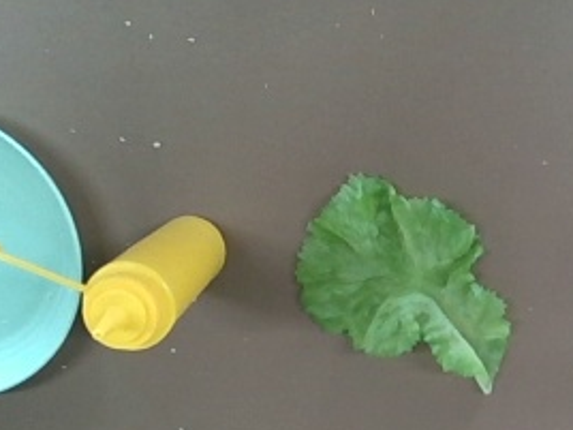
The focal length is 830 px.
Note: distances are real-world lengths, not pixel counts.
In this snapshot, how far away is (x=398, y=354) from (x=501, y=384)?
7.7 cm

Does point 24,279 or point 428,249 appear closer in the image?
point 428,249

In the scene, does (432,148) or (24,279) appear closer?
(432,148)

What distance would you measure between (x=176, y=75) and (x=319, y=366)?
8.51 inches

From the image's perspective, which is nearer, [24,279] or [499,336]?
[499,336]

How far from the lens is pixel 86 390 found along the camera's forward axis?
60.6 cm

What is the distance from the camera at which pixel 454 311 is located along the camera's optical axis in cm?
54.7

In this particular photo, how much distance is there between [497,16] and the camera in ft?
1.70

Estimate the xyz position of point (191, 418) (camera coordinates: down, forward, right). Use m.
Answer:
(0.146, 0.597, -0.067)

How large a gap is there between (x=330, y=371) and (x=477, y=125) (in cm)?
19.7

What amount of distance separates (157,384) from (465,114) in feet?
0.93

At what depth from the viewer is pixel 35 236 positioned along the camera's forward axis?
1.907ft

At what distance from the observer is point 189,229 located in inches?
21.15

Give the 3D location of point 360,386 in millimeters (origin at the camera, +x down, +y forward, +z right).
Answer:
(121, 574, 52)

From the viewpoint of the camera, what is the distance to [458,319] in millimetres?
547

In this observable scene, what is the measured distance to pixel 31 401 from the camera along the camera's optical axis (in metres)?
0.61

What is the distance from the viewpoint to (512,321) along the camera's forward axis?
0.55m

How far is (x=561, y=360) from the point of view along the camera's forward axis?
55.0 centimetres

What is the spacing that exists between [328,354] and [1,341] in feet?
0.74

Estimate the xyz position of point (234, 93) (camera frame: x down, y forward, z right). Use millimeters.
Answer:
(-77, 552, -32)

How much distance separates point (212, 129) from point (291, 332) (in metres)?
0.15
